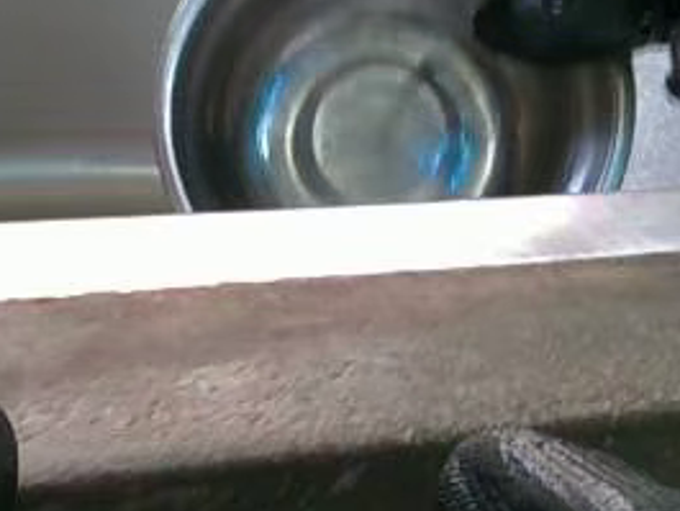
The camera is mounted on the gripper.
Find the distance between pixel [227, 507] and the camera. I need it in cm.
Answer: around 11.9 centimeters
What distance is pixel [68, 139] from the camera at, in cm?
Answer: around 61.5 centimeters
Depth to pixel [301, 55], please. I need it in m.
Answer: around 0.329 meters
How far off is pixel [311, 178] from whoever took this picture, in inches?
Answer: around 13.4 inches
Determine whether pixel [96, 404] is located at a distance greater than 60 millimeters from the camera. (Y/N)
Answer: Y
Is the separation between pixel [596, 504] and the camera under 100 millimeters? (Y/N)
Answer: Y
